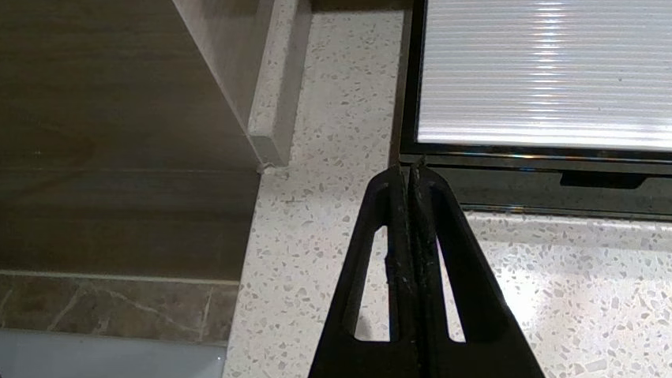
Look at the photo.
<question>What's the depth of the spot at (293, 234) in this frame?</question>
<answer>About 0.333 m.</answer>
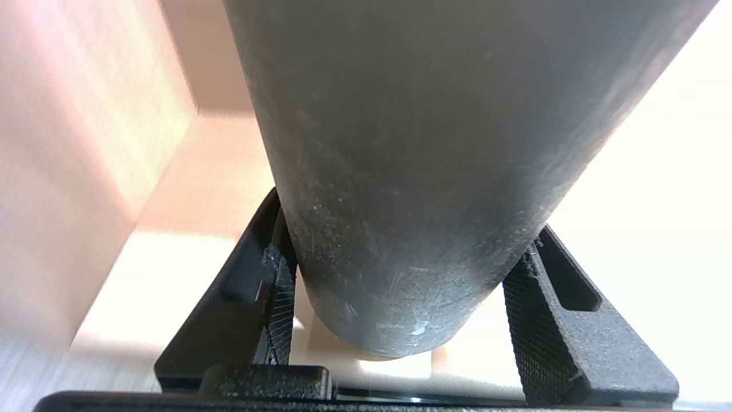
<question>What's the depth of the spot at (234, 312) in this frame?</question>
<answer>About 0.077 m.</answer>
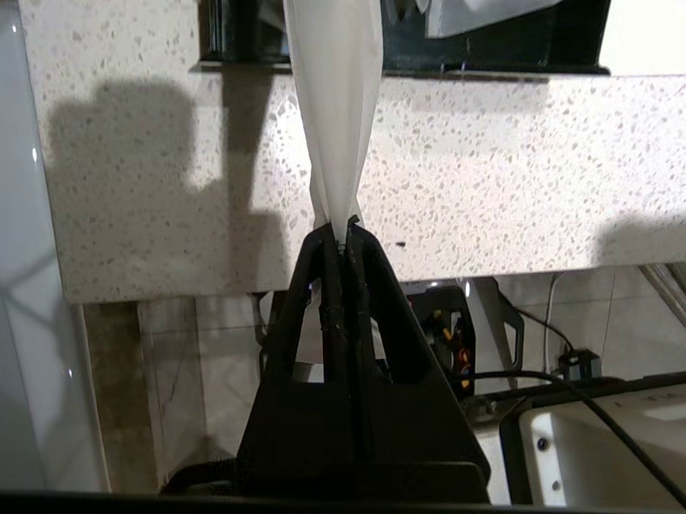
<question>What's the depth of the spot at (539, 235) in this frame?</question>
<answer>About 0.331 m.</answer>
